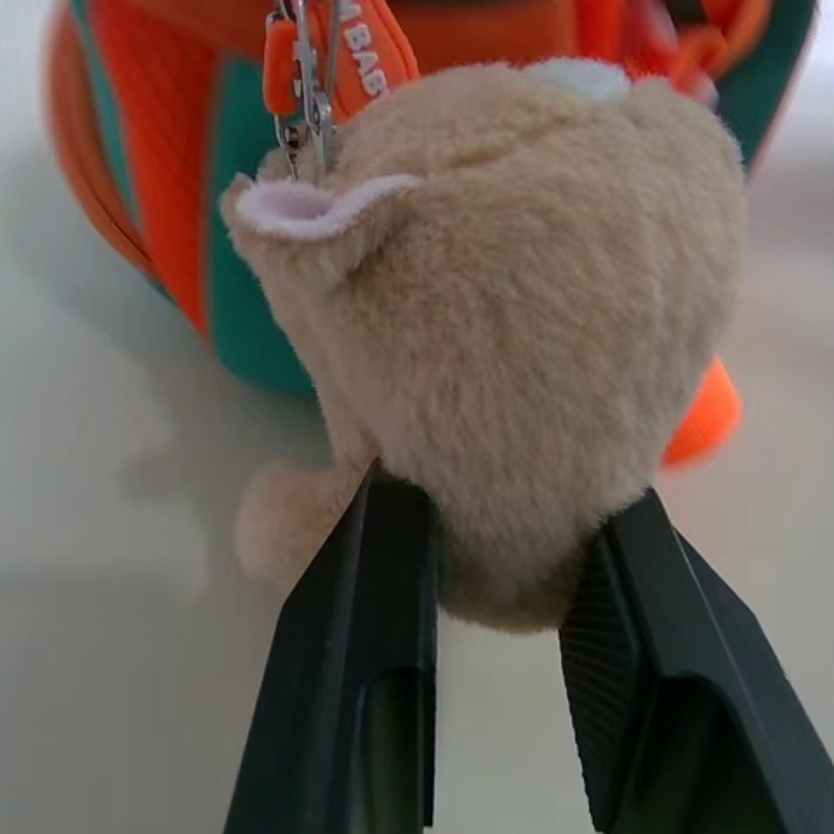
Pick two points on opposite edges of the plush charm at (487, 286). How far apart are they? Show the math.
True size ≈ 6.6 cm
Edge pixels: (478, 64), (501, 628)
Size in pixels = √((501 - 478)² + (628 - 64)²) = 564 px
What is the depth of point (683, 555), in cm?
6.7
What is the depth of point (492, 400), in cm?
6.9
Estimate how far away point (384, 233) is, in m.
0.072
